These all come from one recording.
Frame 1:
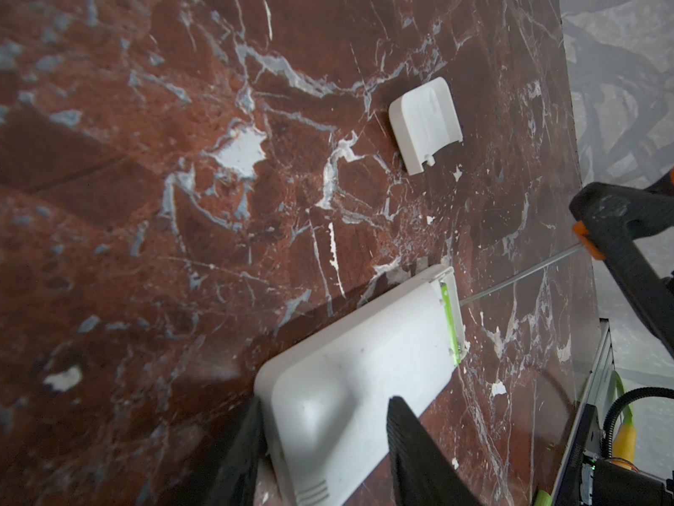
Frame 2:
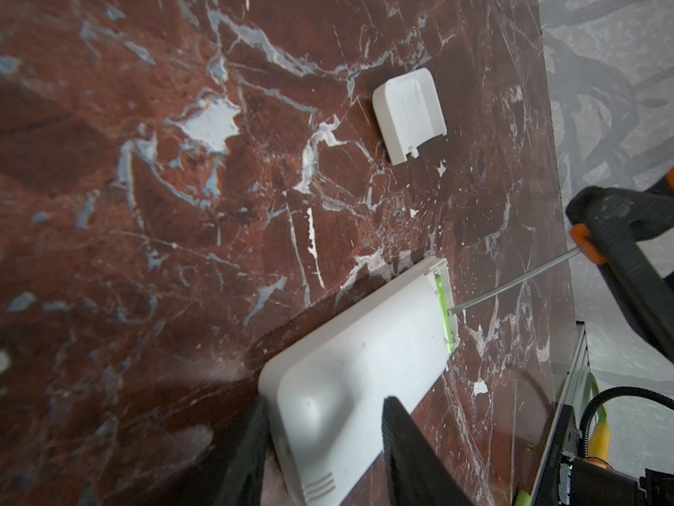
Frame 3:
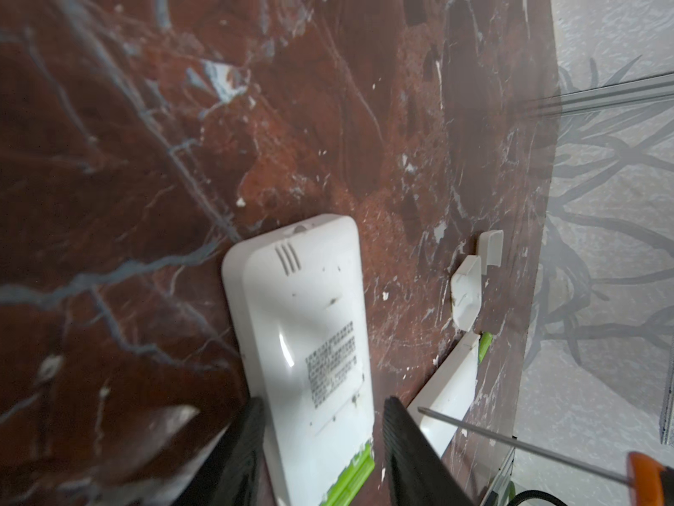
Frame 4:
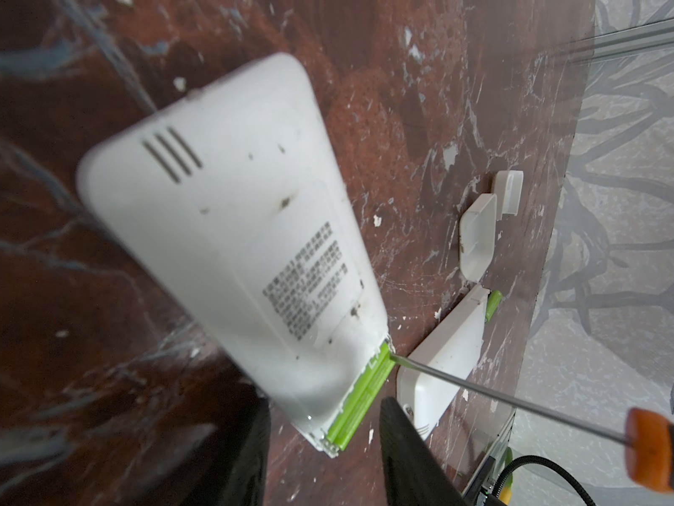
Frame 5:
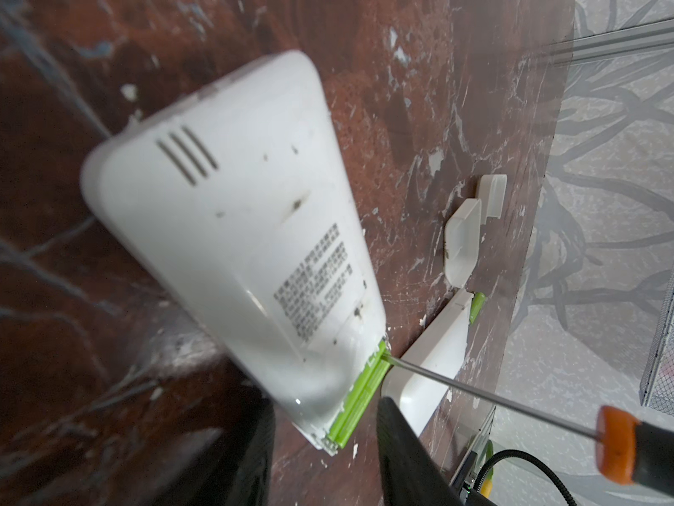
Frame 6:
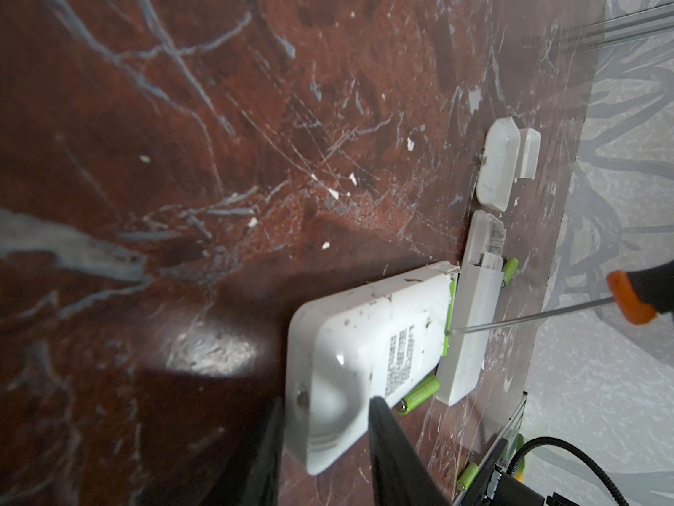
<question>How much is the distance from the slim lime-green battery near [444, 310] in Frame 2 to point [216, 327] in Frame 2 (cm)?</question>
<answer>Roughly 11.7 cm</answer>
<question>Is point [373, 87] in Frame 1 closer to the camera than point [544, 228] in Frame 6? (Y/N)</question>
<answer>Y</answer>
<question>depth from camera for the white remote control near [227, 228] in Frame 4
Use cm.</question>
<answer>Roughly 5.6 cm</answer>
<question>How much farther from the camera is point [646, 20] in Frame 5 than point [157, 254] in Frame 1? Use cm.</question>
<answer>46.2 cm</answer>
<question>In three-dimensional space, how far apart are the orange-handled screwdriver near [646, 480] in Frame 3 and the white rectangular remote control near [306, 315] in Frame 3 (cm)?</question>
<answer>Roughly 12.1 cm</answer>
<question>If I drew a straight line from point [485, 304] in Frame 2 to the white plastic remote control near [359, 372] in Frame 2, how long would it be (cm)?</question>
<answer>Roughly 17.6 cm</answer>
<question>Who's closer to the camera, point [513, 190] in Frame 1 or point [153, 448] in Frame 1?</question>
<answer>Point [153, 448] in Frame 1</answer>
